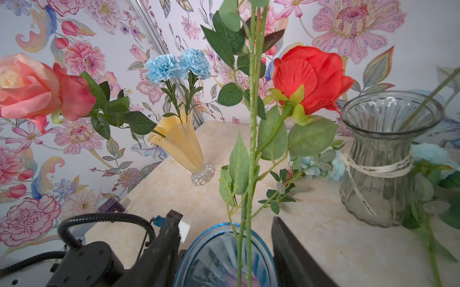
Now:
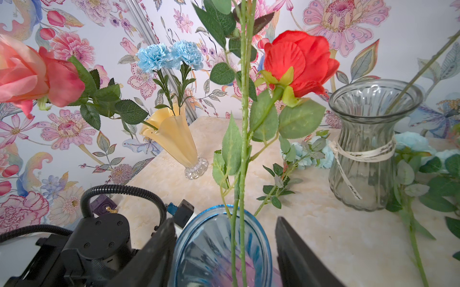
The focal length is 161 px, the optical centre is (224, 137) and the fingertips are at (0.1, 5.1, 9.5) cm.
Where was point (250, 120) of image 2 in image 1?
[258, 139]
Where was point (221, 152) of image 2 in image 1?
[229, 169]
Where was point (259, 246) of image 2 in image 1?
[266, 269]
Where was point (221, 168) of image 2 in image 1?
[228, 185]
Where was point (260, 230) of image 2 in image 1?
[266, 252]
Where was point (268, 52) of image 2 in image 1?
[278, 68]
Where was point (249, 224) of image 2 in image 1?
[255, 245]
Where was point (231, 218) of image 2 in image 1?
[238, 237]
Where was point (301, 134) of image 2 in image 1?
[312, 152]
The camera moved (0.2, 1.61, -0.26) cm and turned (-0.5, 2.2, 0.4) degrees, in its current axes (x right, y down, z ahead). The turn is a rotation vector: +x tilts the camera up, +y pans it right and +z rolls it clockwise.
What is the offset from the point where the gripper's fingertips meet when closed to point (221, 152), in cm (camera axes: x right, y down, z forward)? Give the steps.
Same point in image 1: (229, 169)
Lens distortion: small, but non-square pixels can throw off triangulation
Depth by eye ≈ 18.3 cm
Right of the camera = (x − centre x) × depth / focal length = (221 − 224) × 18.3 / 161 = -0.3 cm
Down from the camera = (y − centre y) × depth / focal length = (152 − 137) × 18.3 / 161 = 1.7 cm
Offset = (right, down, depth) − fingertips = (-0.3, 1.7, 18.3) − (0.1, 5.1, 9.5) = (-0.4, -3.4, 8.8) cm
Between the fingers? no
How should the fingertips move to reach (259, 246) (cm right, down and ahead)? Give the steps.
Same point in image 1: (266, 269)
Lens distortion: small
Corrected for the turn = (266, 269) rotated by (0.5, -2.2, -0.4) degrees = (260, 265)
Shift in y = 265 − 246 = 19 px
Pixels from centre = 265 − 137 = 128 px
Depth = (focal length × move down − pixels from centre × move ahead) / shift = (161 × 1.61 − 128 × (-0.26)) / 19 = (259.21 − (-33.28)) / 19 = 292.49 / 19 = 15.4 cm
Right of the camera ≈ 3.4 cm
Down from the camera ≈ 9.8 cm
Offset = (right, down, depth) − fingertips = (3.4, 9.8, 15.4) − (0.1, 5.1, 9.5) = (3.3, 4.7, 5.9) cm
Between the fingers? no
